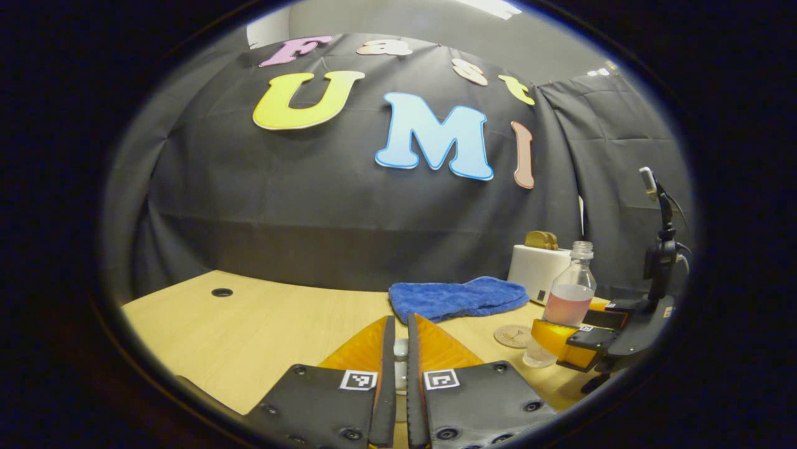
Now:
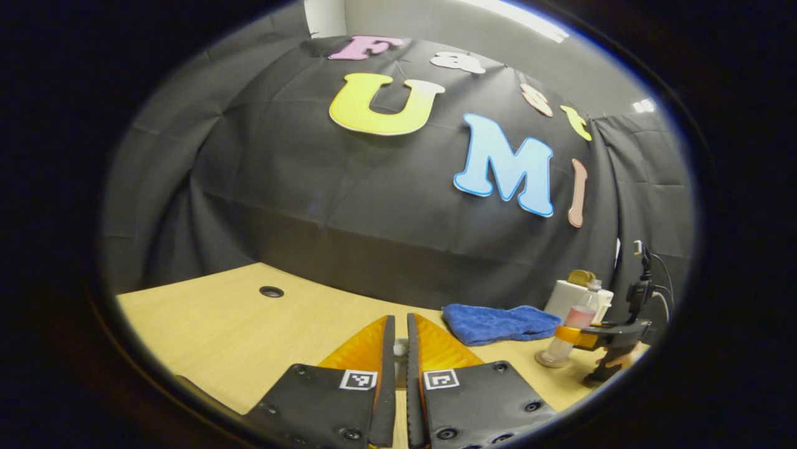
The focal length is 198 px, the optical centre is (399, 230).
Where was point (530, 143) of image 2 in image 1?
[459, 111]
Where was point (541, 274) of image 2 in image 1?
[494, 241]
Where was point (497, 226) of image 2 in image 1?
[431, 196]
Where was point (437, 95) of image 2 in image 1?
[356, 81]
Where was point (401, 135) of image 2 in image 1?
[319, 124]
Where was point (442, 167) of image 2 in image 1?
[364, 148]
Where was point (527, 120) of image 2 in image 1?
[457, 90]
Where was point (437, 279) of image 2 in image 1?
[376, 260]
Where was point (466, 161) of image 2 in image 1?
[388, 137]
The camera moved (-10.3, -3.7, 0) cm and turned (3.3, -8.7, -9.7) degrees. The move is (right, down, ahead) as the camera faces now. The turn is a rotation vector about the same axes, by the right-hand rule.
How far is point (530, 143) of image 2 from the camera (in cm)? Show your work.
In image 1: (459, 111)
Lens distortion: too large to triangulate
Estimated depth: about 53.3 cm
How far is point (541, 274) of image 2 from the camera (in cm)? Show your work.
In image 1: (494, 241)
Lens distortion: too large to triangulate
Estimated depth: about 54.2 cm
